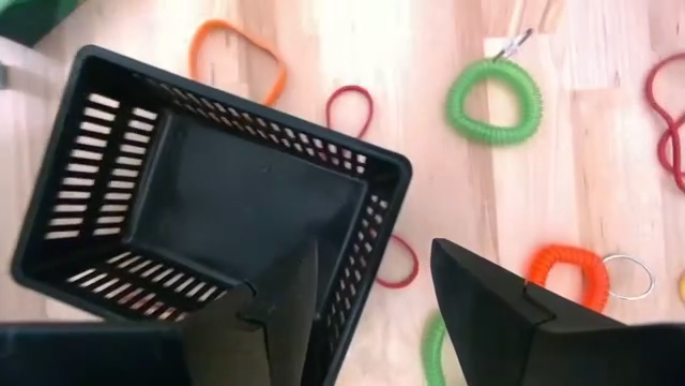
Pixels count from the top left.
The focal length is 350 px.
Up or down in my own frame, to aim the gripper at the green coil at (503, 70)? up
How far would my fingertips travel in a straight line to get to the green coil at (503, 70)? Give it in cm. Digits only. 14.7
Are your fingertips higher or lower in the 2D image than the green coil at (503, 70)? lower
